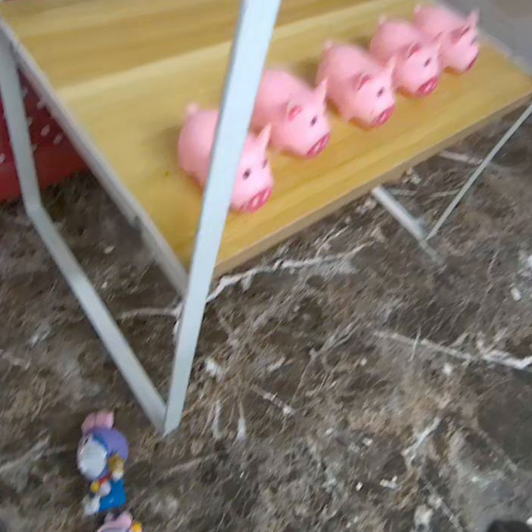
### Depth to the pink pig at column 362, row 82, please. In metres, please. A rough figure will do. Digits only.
0.26

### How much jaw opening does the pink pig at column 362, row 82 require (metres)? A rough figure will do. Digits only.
0.04

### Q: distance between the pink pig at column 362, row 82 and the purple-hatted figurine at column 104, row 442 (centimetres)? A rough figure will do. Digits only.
23

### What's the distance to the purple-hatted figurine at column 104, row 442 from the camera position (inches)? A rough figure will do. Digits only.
11

